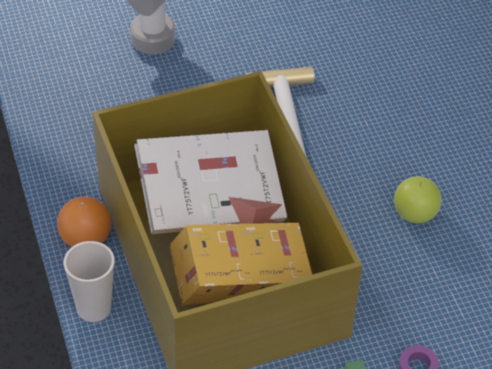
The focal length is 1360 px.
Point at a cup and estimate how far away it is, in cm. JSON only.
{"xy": [91, 267], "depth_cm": 191.8}
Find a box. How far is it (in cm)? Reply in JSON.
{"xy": [236, 259], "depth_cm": 183.3}
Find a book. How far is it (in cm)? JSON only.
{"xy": [206, 177], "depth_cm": 193.2}
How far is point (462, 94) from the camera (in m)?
2.238
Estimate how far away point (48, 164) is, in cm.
211.8
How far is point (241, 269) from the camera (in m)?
1.829
